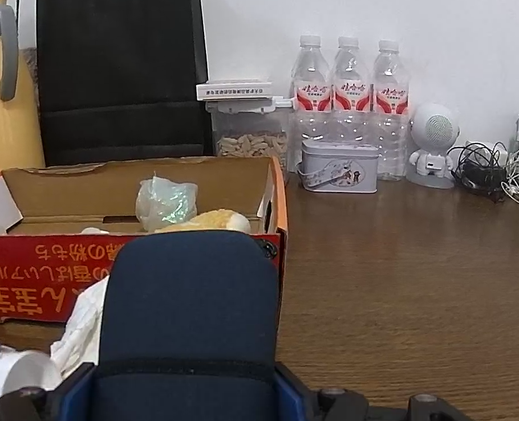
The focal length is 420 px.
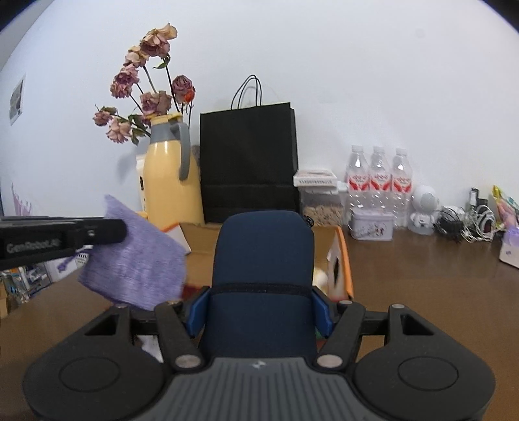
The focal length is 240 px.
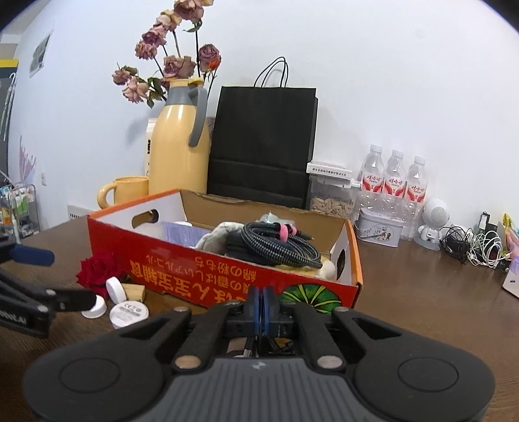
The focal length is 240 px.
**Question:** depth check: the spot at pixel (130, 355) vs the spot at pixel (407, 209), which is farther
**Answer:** The spot at pixel (407, 209)

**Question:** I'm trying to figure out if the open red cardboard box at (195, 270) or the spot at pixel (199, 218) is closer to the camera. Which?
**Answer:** The open red cardboard box at (195, 270)

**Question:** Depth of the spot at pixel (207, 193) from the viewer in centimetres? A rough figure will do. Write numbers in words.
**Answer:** Sixty-three centimetres

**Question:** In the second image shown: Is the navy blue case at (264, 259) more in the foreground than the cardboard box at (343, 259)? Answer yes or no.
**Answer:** Yes

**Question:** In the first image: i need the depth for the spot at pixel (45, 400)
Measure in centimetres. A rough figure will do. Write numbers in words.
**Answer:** Nine centimetres

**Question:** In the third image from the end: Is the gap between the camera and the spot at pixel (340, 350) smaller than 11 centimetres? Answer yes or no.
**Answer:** No

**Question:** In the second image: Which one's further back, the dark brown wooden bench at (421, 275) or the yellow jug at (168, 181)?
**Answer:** The yellow jug

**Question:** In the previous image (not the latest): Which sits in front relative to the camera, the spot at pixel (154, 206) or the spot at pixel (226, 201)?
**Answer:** The spot at pixel (154, 206)

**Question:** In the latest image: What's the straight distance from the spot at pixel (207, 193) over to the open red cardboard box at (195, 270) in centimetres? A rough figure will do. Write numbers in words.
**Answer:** Forty-four centimetres

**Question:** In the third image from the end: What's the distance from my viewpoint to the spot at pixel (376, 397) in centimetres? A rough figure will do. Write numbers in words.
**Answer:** Twenty-one centimetres

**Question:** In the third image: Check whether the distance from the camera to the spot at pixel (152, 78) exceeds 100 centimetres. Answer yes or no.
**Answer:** No

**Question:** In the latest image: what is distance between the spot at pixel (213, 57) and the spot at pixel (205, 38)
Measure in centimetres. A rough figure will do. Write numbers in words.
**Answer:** Twenty-nine centimetres

